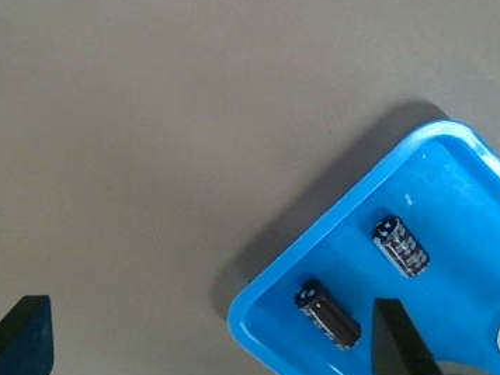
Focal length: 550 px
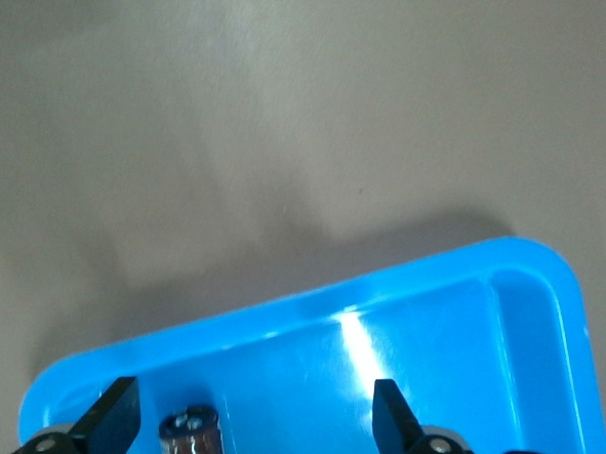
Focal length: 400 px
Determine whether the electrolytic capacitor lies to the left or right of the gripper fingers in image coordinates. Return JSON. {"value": "left"}
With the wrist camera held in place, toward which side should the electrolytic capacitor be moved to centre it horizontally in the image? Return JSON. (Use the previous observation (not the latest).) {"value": "left"}
